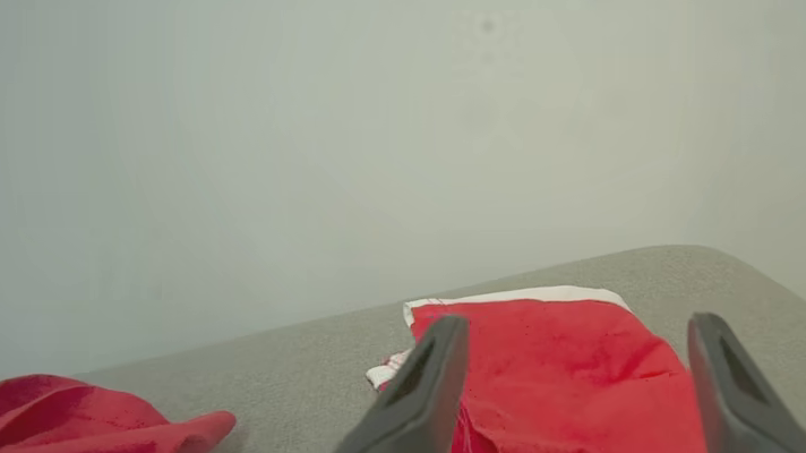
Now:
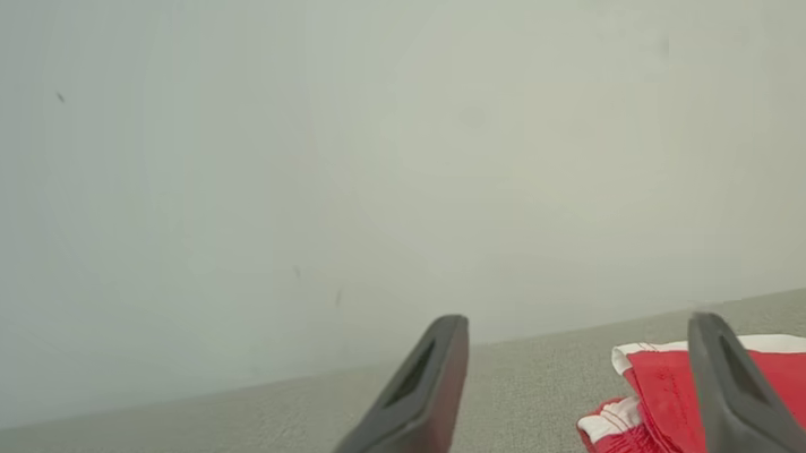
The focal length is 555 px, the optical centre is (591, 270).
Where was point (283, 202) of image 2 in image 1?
[83, 183]
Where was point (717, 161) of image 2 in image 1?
[545, 136]
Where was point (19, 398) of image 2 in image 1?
out of view
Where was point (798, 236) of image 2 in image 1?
[627, 205]
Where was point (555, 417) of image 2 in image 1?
[363, 377]
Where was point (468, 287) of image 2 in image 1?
[301, 266]
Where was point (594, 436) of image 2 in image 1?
[377, 383]
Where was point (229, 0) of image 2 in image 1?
out of view
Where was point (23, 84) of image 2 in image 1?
out of view
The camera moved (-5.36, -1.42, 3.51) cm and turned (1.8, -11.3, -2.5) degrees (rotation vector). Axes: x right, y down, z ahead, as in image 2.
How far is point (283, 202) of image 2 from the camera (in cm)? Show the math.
In image 1: (83, 183)
Lens distortion: too large to triangulate
Depth by eye: about 53.6 cm
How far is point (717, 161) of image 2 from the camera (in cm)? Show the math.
In image 1: (545, 136)
Lens distortion: small
With the camera's turn undone = (545, 136) rotated by (-1.8, 11.3, 2.5) degrees = (660, 154)
Parallax in x = 660 - 717 = -57 px
Pixels from centre = 660 - 591 = 69 px
Depth = (focal length * move right - pixels from centre * move ahead) / parallax = (555 * (-5.36) - 69 * 3.51) / (-57) = (-2974.8 - 242.19) / (-57) = -3216.99 / (-57) = 56.4 cm
